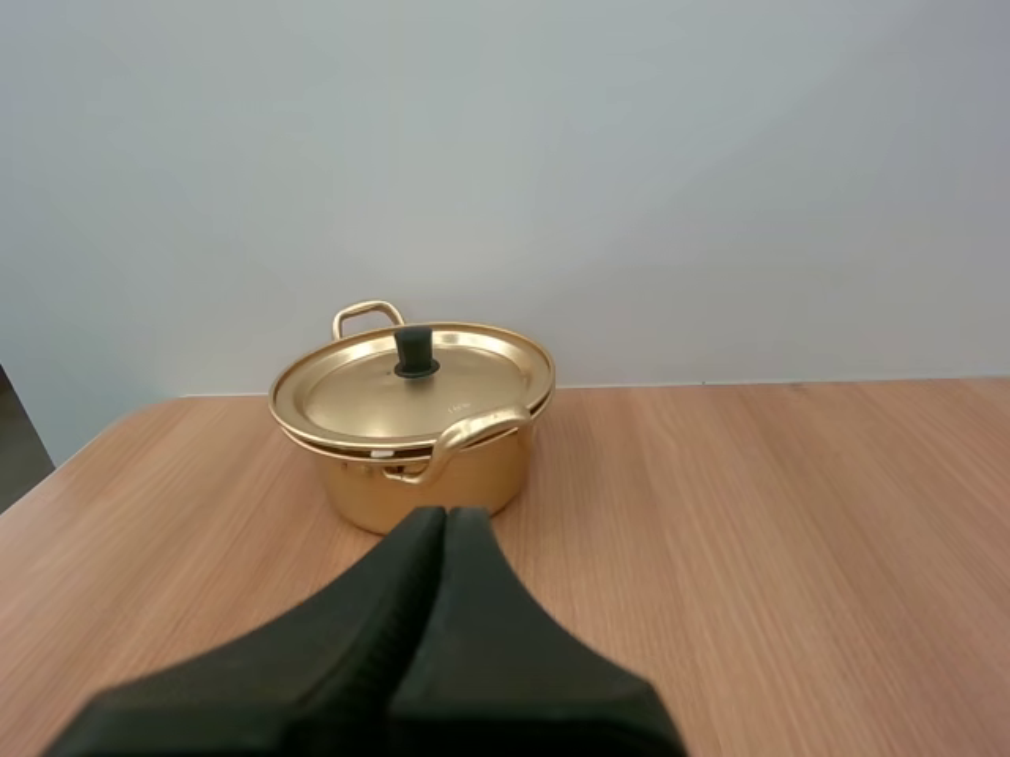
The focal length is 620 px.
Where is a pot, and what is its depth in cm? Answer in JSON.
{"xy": [415, 417], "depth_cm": 32.2}
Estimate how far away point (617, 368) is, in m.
0.500
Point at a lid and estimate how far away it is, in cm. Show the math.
Location: (384, 387)
Edge pixels: (281, 376), (553, 376)
Apparent size = 553 - 281 = 272 px
True size ≈ 16.7 cm
Depth = focal length * true size / apparent size = 620 * 16.7 / 272 = 38.1 cm
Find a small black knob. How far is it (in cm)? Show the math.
Location: (415, 363)
Edge pixels: (417, 325), (417, 377)
Apparent size = 377 - 325 = 52 px
True size ≈ 3.1 cm
Depth = focal length * true size / apparent size = 620 * 3.1 / 52 = 37.0 cm
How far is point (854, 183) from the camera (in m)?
0.426
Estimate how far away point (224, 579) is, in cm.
33.2
